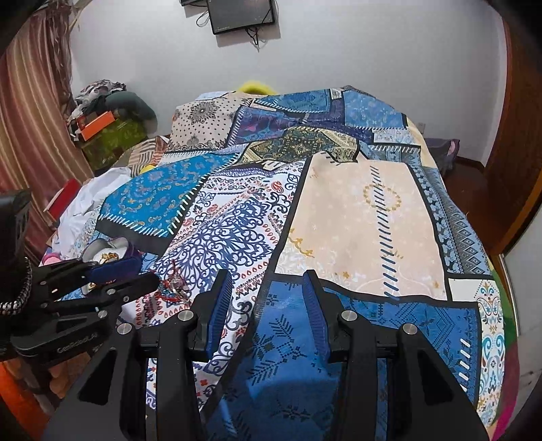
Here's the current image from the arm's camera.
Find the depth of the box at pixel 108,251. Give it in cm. about 23.6 cm
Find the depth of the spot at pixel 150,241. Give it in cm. about 26.7 cm
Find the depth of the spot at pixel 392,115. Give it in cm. about 49.1 cm
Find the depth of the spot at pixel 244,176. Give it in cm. about 31.0 cm
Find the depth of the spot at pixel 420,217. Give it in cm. about 19.6 cm
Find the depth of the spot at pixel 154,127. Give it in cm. about 151.8 cm
